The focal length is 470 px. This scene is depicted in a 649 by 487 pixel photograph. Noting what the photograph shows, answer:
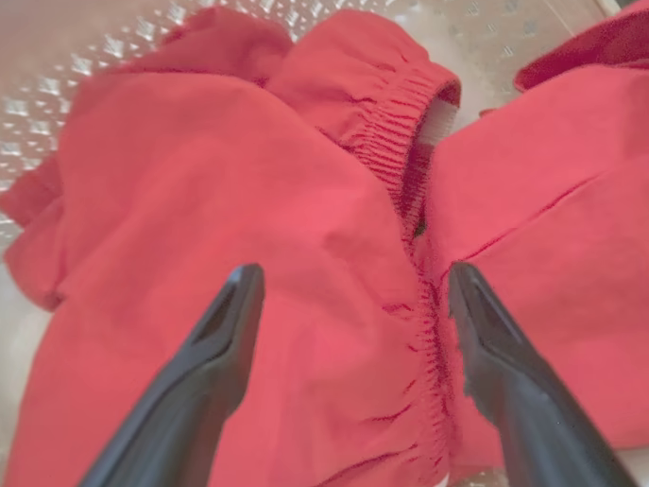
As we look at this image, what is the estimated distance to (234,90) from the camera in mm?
149

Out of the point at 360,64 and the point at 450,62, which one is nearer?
the point at 360,64

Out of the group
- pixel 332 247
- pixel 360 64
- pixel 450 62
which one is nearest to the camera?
pixel 332 247

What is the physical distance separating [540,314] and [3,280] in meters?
0.197

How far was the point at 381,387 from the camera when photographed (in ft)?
0.477

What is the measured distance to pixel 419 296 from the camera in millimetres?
157

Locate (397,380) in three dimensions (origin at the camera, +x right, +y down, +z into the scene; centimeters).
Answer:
(2.3, 4.4, 14.8)

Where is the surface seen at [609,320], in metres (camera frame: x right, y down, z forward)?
(0.088, 0.024, 0.136)

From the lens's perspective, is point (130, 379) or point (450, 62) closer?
point (130, 379)

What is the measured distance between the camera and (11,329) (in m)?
0.192

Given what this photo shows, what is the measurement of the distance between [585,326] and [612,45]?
94mm

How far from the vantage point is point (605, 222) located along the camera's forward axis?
5.15 inches

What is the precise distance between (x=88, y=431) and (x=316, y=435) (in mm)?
65

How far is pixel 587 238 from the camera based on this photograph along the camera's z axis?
0.437 feet

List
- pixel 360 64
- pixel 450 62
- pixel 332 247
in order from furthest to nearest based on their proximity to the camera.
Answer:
1. pixel 450 62
2. pixel 360 64
3. pixel 332 247

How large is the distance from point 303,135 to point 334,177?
17 mm

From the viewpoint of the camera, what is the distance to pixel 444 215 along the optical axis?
16.1cm

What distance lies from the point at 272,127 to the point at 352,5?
0.087 m

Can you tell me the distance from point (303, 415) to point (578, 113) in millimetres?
129

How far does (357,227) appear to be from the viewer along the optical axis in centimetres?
14.2

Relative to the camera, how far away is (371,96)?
0.526 feet

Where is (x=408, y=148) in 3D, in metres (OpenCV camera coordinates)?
(0.030, -0.034, 0.163)

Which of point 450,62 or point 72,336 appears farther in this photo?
point 450,62
